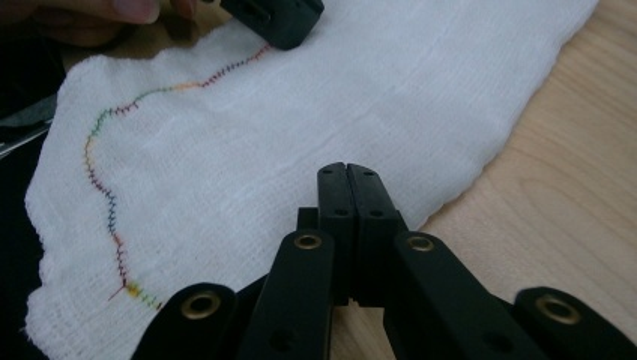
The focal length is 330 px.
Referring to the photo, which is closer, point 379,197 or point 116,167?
point 379,197

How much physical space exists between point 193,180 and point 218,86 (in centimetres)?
5.4

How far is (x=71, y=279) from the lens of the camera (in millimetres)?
100

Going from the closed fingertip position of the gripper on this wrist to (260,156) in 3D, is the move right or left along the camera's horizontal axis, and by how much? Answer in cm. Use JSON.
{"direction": "left", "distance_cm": 3.0}

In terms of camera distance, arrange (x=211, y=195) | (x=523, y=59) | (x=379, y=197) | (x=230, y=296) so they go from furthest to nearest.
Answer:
1. (x=523, y=59)
2. (x=211, y=195)
3. (x=379, y=197)
4. (x=230, y=296)

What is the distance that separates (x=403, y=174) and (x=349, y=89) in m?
0.050

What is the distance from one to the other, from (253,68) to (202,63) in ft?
0.085

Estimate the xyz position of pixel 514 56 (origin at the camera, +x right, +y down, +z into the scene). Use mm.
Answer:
(81, -51, 133)

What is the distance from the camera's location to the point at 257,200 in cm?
10.8

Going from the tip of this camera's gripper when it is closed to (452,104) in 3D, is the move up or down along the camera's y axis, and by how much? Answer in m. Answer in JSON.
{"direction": "up", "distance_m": 0.037}

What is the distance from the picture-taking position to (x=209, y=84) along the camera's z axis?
0.490 feet

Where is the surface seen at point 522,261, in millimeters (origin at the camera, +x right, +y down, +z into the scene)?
(67, 26, 105)

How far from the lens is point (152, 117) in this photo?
0.134m

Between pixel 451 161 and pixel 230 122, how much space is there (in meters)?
0.085

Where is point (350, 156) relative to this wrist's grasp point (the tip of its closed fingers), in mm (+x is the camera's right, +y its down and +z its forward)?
(3, -17, 3)

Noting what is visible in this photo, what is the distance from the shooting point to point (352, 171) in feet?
0.319

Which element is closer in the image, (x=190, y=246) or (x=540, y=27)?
(x=190, y=246)

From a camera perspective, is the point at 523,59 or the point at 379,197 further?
the point at 523,59

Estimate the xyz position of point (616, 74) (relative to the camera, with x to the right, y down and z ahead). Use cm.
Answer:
(12.4, -4.4, 13.4)

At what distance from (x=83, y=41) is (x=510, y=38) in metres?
0.205

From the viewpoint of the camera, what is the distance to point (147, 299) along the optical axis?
0.313 feet

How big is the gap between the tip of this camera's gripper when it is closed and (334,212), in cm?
3.5

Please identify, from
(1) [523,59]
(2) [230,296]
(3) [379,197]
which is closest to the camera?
(2) [230,296]

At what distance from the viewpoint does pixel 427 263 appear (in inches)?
2.54

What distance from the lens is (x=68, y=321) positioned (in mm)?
94

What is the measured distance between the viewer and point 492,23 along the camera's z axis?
0.480 ft

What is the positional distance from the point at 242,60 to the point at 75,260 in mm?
107
